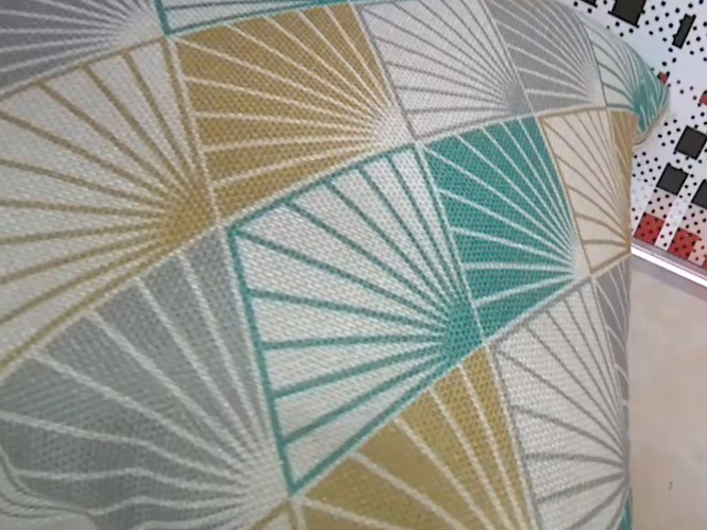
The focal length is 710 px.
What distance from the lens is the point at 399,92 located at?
0.28m

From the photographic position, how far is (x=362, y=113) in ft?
0.87

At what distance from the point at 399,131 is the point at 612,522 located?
5.74 inches

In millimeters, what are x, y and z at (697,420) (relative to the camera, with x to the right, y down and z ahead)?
(218, 91, 414)

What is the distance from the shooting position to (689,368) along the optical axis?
44.4 cm

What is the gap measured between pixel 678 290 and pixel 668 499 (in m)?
0.18

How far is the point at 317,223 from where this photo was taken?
23.2 cm

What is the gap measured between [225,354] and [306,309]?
2.4 centimetres

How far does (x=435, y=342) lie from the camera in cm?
22.2

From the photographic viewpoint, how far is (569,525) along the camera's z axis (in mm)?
207

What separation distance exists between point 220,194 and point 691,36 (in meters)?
0.37

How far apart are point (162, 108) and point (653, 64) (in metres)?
0.36

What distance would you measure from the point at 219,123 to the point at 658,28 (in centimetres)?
34.4

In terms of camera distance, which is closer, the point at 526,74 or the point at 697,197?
the point at 526,74

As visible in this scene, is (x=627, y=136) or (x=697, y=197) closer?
(x=627, y=136)

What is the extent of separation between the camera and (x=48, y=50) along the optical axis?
0.856 feet

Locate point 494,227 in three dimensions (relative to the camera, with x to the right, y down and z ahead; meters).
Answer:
(0.051, -0.013, 0.255)

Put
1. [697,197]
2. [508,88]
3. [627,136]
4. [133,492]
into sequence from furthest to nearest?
[697,197], [627,136], [508,88], [133,492]

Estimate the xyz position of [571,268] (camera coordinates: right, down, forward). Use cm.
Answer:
(8.4, 0.0, 26.7)

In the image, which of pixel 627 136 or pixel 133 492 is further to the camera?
pixel 627 136

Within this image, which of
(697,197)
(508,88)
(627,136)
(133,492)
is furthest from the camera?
(697,197)

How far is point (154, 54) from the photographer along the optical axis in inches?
10.38

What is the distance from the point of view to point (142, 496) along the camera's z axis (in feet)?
0.72
